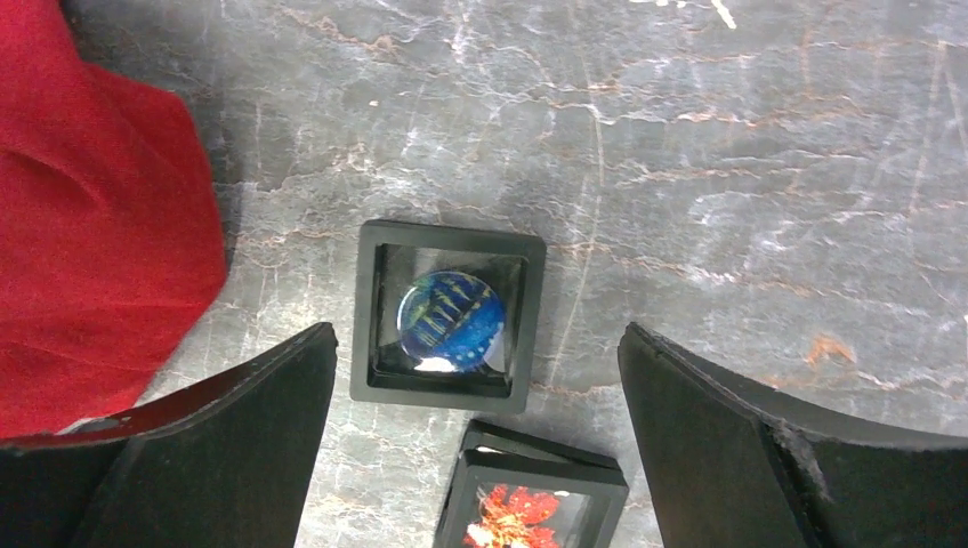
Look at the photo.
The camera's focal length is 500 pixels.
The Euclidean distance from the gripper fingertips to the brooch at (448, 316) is 45mm.
